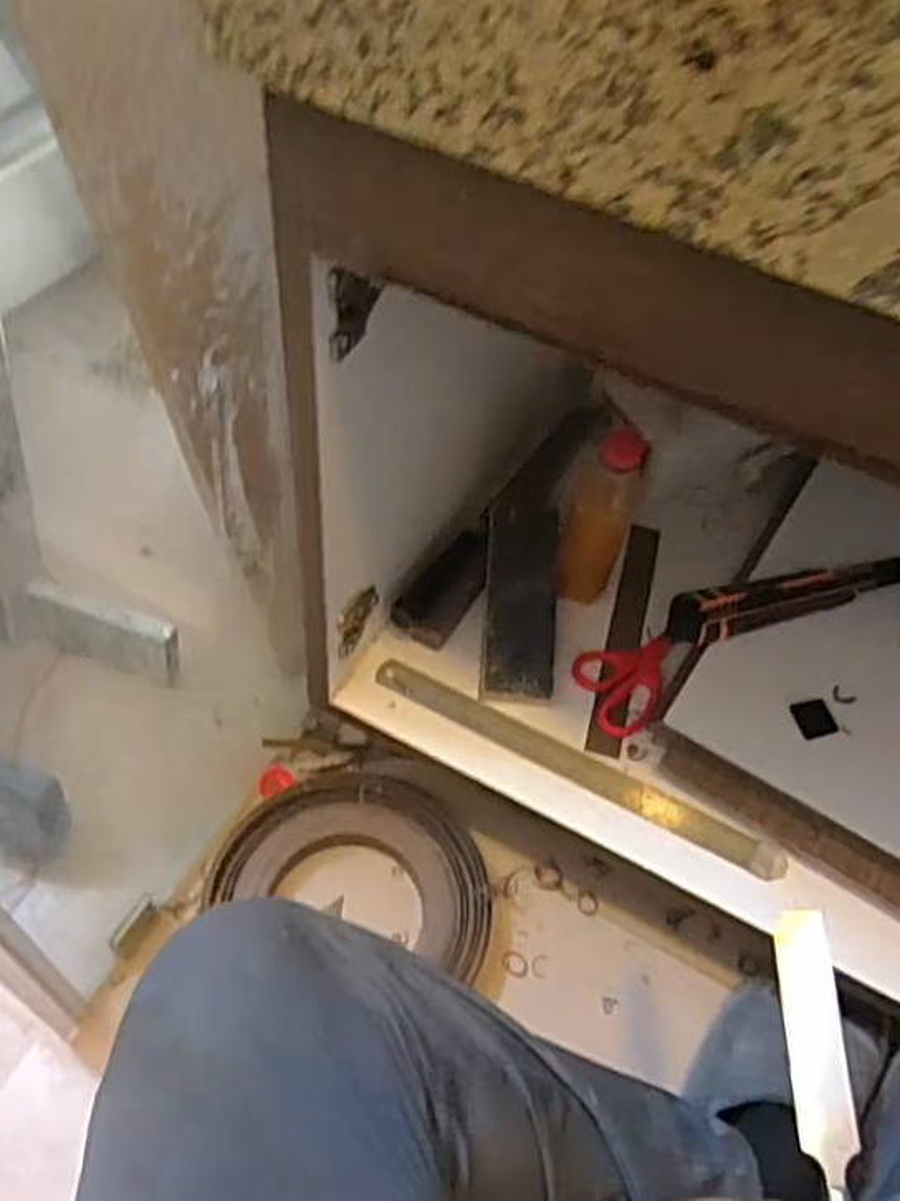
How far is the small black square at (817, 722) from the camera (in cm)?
74.1
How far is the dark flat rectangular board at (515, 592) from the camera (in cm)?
79.4
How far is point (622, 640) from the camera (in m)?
0.827
